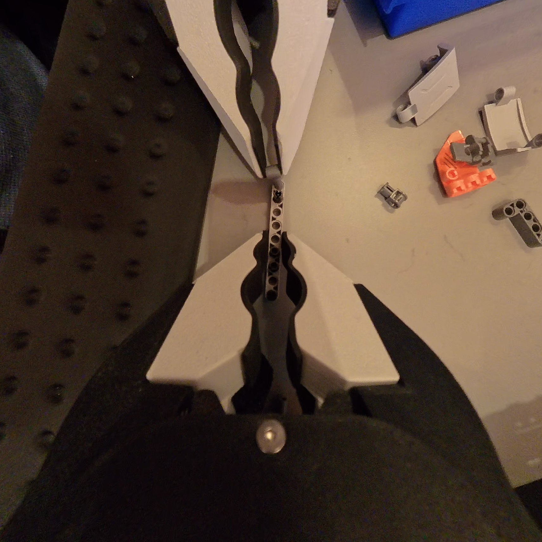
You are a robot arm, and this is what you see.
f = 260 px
Query: Give me the depth of point <291, 331>. Answer in a sentence.
Result: It's about 7.7cm away.
Query: Camera-to-small connector seen at <392, 197> range? Tell me briefly.
Result: About 15.1cm.
Query: Estimate the extra distance from the camera to point <5, 260> compared with point <343, 379>. Answer in a sentence.
Result: Point <5, 260> sits 6.8cm further back.
